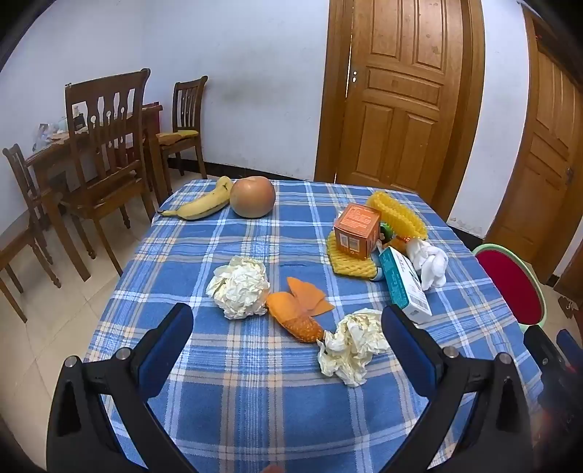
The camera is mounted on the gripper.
* **the orange peel @ [299, 309] depth (meters):** 0.19
* **camera depth of the banana @ [207, 202] (meters):** 0.34
* **greater camera distance (the white-teal carton @ [405, 284], the blue plaid tablecloth @ [254, 400]):** white-teal carton
* **camera depth of the apple @ [253, 196] (meters):** 0.32
* **depth to the orange box @ [357, 231] (meters):** 0.25
